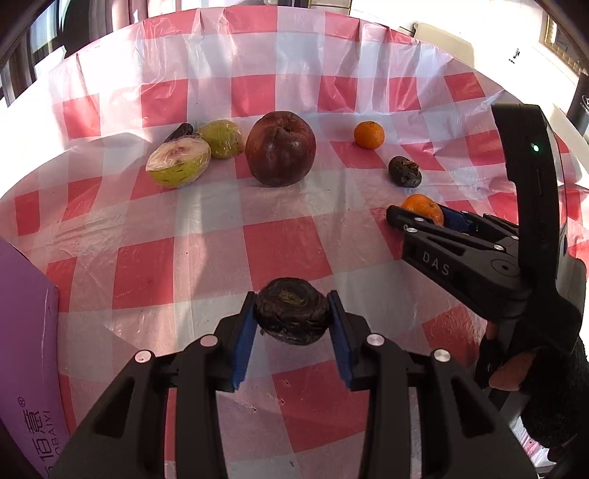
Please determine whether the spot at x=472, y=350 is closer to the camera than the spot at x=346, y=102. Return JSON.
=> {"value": true}
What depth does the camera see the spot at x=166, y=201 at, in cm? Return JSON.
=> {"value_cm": 18.4}
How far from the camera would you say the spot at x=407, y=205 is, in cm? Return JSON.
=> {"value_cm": 17.6}
